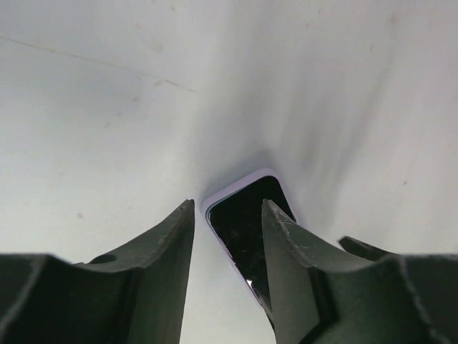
<question>how far left or right do the fingers have to go to be in line with the phone at (250, 218)</question>
<answer>19 mm right</answer>
<question>How far forward along the tool axis does the phone at (250, 218) sit relative to the gripper's fingertips?</question>
<answer>46 mm</answer>
